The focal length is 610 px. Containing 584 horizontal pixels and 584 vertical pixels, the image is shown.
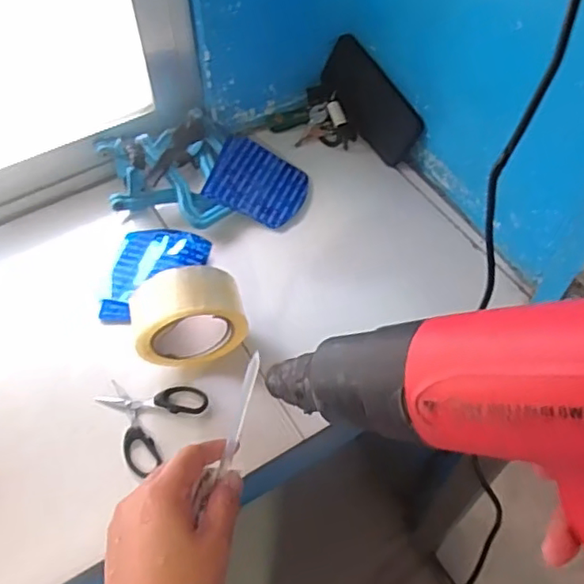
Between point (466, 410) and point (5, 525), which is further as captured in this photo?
point (5, 525)

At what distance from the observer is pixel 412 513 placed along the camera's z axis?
1320mm

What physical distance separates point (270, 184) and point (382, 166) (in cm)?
15.2

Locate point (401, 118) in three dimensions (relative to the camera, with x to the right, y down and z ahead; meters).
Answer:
(0.139, -0.220, 0.771)

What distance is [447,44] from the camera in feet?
2.097

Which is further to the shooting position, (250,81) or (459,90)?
(250,81)

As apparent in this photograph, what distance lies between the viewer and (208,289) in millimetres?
560

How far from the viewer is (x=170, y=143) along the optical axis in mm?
696

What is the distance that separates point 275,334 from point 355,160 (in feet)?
0.910

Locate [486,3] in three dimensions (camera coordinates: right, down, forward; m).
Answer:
(0.182, -0.271, 0.572)

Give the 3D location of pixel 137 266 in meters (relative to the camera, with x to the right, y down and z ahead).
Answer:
(-0.173, -0.029, 0.682)

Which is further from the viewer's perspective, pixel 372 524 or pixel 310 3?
pixel 372 524

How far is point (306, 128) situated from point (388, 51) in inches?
5.70

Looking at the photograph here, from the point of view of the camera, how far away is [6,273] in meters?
0.698

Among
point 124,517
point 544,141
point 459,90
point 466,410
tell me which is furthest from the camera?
point 459,90

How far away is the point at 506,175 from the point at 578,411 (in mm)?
458

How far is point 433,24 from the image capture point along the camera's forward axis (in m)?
0.641

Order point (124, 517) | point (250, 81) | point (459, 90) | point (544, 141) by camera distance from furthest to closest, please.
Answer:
point (250, 81), point (459, 90), point (544, 141), point (124, 517)

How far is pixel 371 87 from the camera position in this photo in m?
0.784

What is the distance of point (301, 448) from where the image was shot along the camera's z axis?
58.4 cm

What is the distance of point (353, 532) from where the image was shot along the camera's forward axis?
1.360 m

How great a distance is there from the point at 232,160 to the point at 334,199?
0.133 meters

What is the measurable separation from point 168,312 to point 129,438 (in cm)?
13.6
